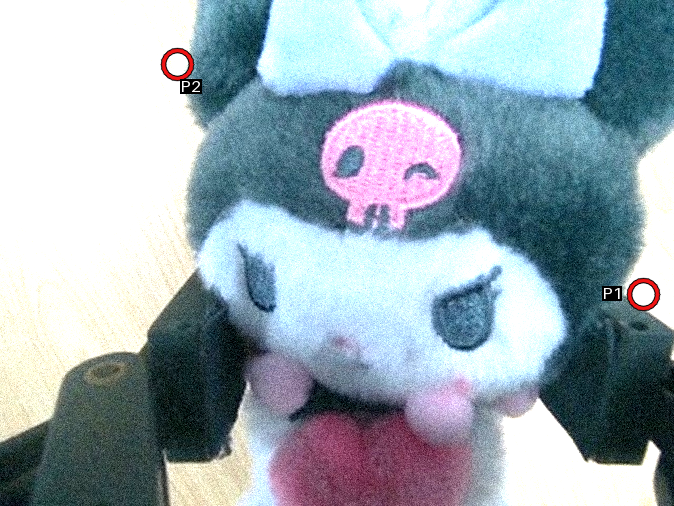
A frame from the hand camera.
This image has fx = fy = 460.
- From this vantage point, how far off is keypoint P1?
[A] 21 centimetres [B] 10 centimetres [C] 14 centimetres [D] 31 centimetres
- A
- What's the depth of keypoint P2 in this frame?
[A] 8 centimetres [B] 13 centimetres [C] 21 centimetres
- C
